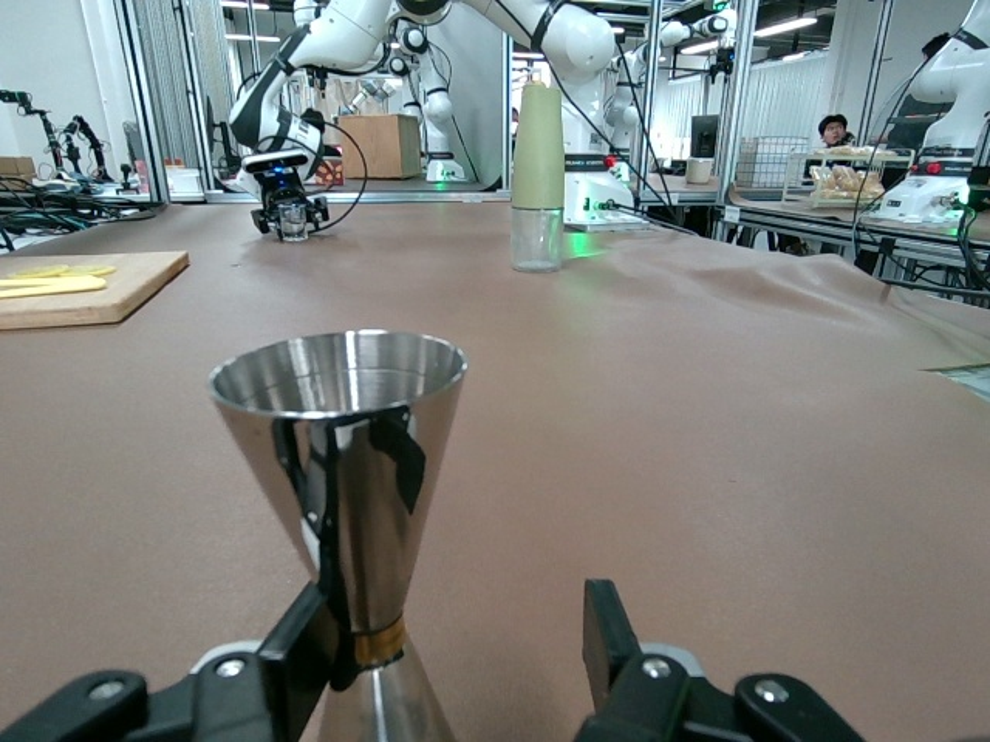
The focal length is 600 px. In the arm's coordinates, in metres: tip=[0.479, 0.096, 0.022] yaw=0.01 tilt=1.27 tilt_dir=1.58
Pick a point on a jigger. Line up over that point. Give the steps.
Jigger: at (337, 418)
Going straight down, the gripper lands at: (462, 603)
Gap right in the image ≈ -0.015 m
Gap up in the image ≈ -0.041 m (measured in the arm's xy plane; from this camera angle, the point appears above the landing spot)
Image right, in the arm's axes = (cos(yaw), sin(yaw)) = (cos(0.01), sin(0.01)) = (1.000, 0.010)
Image up, in the arm's axes = (-sin(yaw), cos(yaw)) = (-0.010, 1.000)
Move = gap right · image right + gap up · image up = -0.015 · (1.000, 0.010) + (-0.041) · (-0.010, 1.000) = (-0.015, -0.041) m
New position = tip + move = (0.479, 0.096) + (-0.015, -0.041) = (0.464, 0.055) m
Distance to move = √((-0.015)² + (-0.041)²) = 0.044 m
Lined up already (within 0.02 m)? 0.044 ≥ 0.02, so no
